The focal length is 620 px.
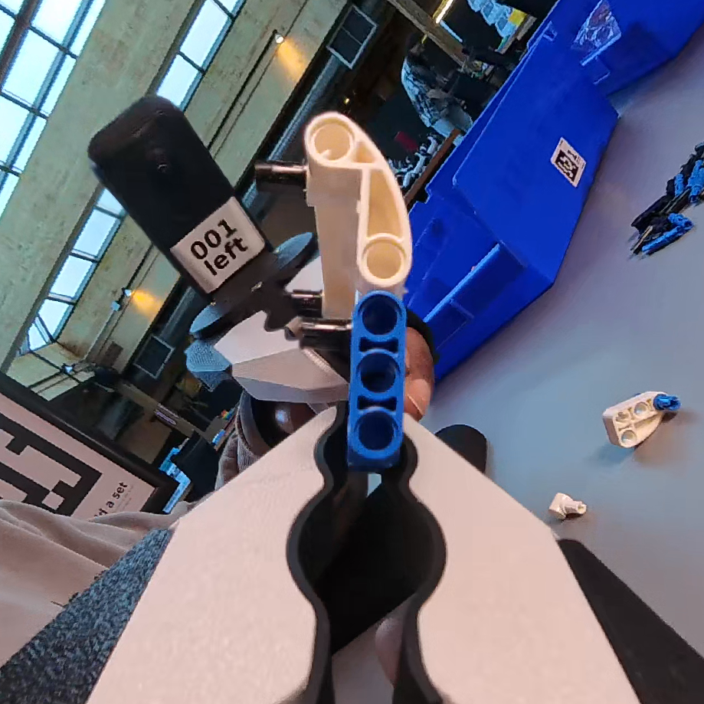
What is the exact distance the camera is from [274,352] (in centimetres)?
21.0

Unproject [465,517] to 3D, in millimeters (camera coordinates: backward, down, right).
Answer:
(-95, 27, 18)

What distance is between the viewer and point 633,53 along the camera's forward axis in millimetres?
602

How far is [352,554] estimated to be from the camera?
1.227 feet

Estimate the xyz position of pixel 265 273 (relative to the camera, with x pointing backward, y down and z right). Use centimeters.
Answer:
(-29.1, -3.2, -3.9)

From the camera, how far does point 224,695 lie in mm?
64

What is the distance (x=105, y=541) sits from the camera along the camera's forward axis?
420mm

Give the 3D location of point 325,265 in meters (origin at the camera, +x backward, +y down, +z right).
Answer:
(-0.142, -0.017, -0.006)

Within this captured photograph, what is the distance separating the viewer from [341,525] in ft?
1.27

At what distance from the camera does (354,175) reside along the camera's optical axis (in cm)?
11.9

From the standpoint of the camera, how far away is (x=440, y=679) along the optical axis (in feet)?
0.22

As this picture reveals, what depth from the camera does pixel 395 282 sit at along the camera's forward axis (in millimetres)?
110
